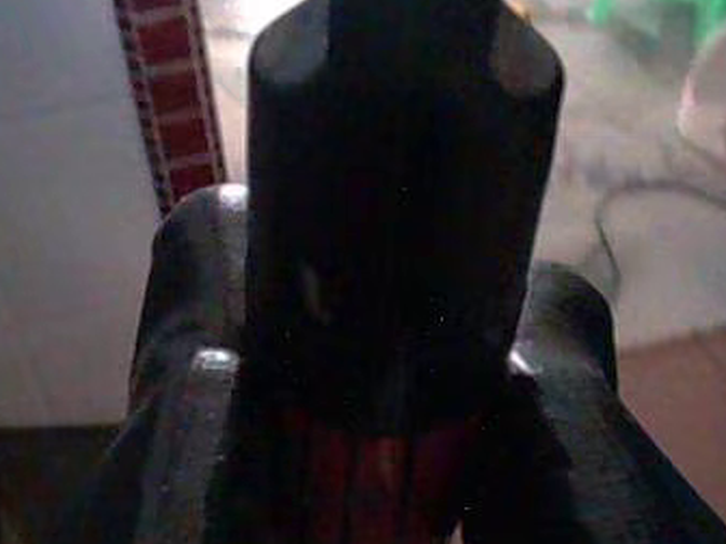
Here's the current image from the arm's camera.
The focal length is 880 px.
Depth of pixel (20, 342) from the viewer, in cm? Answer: 88cm
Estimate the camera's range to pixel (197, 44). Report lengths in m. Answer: 0.75m
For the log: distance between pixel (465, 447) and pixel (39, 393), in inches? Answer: 36in
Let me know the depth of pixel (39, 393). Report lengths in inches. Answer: 36in
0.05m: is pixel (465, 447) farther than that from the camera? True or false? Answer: True
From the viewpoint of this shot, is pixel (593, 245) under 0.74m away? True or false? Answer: False
